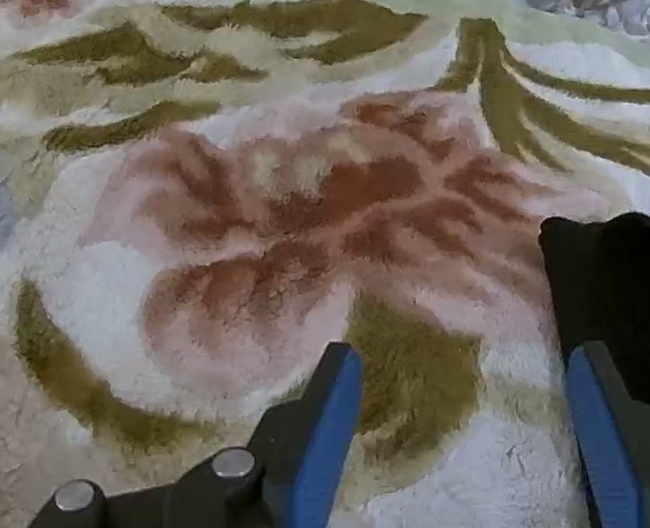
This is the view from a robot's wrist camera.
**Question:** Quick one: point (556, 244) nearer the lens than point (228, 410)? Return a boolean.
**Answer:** False

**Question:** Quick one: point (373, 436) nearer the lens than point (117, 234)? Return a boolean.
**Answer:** True

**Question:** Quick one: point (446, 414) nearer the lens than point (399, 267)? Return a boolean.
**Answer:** True

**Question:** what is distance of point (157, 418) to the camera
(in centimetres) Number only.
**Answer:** 17.3

